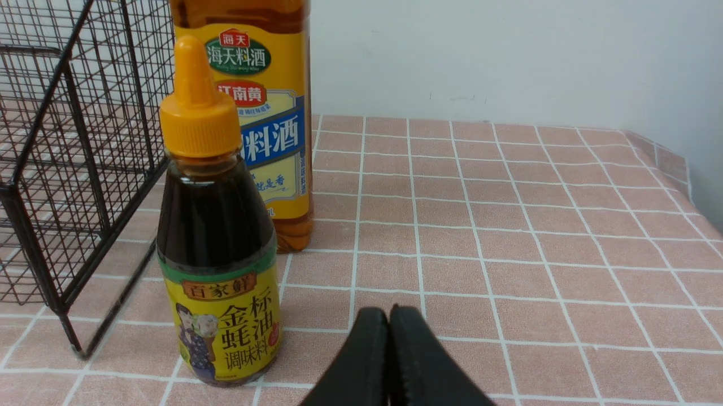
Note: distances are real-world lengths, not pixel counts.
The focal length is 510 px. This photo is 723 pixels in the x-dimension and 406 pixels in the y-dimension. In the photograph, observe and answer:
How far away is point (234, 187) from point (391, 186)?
26.9 cm

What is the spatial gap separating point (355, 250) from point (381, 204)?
0.224ft

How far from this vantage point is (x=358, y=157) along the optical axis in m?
0.510

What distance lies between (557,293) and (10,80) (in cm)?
57.9

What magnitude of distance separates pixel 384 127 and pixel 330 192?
0.485 ft

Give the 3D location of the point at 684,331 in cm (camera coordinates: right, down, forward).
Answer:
(20.5, 7.9, 33.9)

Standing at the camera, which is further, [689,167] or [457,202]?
[689,167]

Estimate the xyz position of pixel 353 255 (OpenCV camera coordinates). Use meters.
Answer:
(-0.014, 0.033, 0.384)

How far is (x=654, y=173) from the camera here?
51.6cm

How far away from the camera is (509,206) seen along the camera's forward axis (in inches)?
17.81

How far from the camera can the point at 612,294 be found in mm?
365

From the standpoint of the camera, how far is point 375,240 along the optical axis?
400 millimetres

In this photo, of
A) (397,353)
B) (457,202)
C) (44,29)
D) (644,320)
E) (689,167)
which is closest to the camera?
(397,353)

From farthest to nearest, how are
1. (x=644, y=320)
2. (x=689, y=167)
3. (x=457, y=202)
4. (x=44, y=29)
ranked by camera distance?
(x=689, y=167) > (x=44, y=29) > (x=457, y=202) > (x=644, y=320)

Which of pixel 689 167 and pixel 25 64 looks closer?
pixel 25 64

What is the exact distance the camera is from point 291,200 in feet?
1.112

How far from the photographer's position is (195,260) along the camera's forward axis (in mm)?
213

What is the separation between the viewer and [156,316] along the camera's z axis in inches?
12.72

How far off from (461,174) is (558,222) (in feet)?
0.336

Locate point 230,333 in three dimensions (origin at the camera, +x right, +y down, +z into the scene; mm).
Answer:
(-67, 58, 244)

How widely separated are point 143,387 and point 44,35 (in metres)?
0.435

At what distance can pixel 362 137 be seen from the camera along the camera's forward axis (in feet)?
1.791

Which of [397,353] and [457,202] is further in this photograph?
[457,202]
